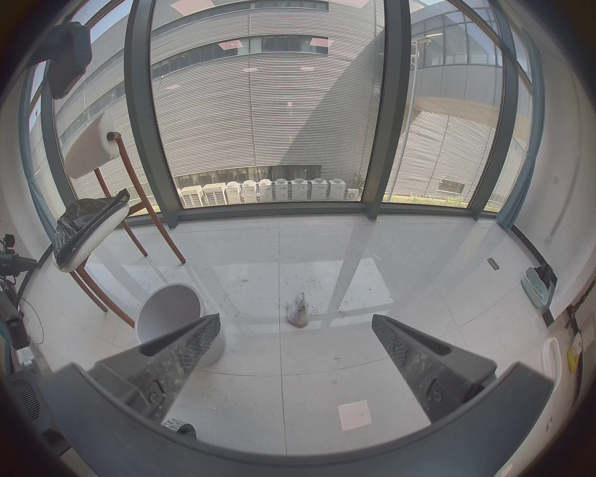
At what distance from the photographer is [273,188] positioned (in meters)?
1.080

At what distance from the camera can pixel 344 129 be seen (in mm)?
870

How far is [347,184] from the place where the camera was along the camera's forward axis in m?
1.114

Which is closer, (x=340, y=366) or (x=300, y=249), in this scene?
(x=340, y=366)

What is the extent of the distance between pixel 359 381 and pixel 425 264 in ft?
2.432

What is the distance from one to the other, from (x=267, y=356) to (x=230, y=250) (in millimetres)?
586

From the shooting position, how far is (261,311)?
611mm

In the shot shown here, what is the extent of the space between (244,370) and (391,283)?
72.9 centimetres

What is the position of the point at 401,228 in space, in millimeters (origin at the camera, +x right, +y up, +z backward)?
(756, 78, -1037)

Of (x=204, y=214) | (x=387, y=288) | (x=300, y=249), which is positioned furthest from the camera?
(x=204, y=214)

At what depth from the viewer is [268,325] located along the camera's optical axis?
568mm

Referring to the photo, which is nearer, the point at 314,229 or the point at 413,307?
the point at 413,307

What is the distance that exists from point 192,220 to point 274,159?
0.751 m

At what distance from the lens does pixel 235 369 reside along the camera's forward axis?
43.8 cm

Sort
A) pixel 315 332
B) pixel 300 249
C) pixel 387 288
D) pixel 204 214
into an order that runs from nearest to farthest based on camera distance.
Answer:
pixel 315 332, pixel 387 288, pixel 300 249, pixel 204 214

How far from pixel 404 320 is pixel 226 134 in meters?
1.352

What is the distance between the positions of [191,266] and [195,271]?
0.050 metres

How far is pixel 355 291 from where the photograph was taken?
0.682m

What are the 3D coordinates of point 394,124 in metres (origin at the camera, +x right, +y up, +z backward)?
(0.552, 0.648, -0.700)

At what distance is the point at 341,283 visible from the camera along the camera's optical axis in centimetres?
71.7

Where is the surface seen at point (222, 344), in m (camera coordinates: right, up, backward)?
(-0.270, -0.380, -0.485)

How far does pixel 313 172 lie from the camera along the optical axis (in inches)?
40.91

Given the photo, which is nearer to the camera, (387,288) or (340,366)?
(340,366)
